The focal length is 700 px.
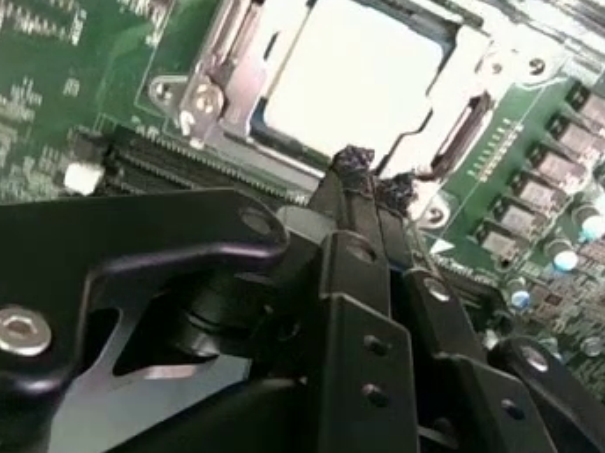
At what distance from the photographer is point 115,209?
98 millimetres

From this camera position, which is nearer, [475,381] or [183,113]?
[475,381]

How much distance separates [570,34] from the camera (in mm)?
198

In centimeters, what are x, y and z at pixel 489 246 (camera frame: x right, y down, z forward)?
(6.1, 0.7, 22.7)

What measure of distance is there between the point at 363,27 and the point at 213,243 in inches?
4.27

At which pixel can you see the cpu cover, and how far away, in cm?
[238, 41], 19.5 cm

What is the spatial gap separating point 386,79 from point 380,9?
19 millimetres

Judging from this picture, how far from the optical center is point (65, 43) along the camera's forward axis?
7.97 inches

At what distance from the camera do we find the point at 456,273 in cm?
24.1

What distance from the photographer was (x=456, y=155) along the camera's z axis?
0.698 ft

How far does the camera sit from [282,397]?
0.09 m

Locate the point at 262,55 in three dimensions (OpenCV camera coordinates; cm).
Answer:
(-1.1, -4.8, 19.6)

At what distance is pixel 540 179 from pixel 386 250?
0.11 meters

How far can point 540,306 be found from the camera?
247 mm

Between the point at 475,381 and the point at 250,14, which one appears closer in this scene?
the point at 475,381

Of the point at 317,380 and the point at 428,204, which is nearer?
the point at 317,380

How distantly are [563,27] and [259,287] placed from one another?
0.14 metres

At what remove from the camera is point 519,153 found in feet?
0.71
